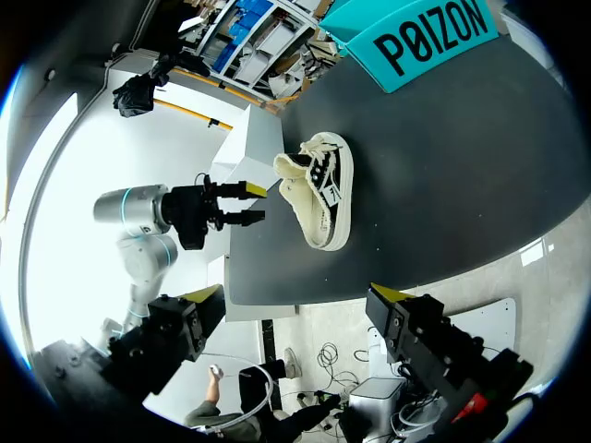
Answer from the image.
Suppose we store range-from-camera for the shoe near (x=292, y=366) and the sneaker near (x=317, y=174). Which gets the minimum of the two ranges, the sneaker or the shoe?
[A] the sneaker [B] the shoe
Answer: A
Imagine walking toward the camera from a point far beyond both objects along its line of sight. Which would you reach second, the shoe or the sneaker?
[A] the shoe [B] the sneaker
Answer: B
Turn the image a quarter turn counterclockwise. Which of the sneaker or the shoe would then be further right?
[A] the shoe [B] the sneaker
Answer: A
